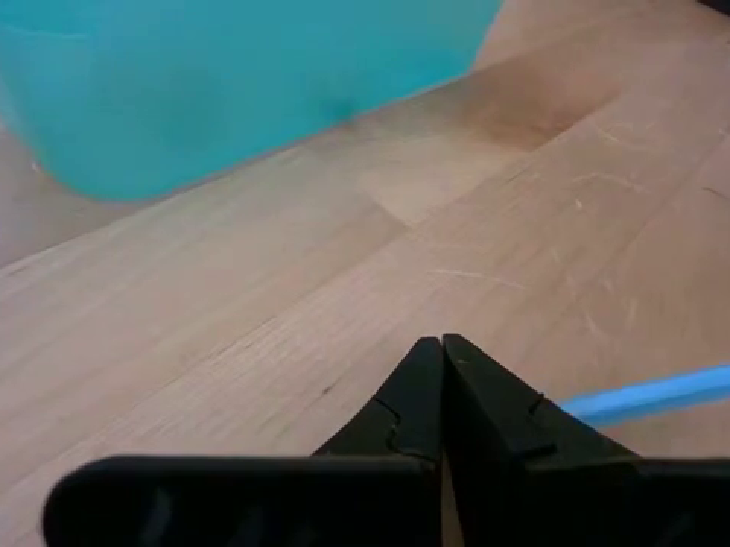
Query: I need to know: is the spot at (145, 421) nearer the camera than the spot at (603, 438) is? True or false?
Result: false
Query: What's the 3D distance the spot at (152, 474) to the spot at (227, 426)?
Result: 9 cm
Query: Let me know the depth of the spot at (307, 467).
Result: 4 cm
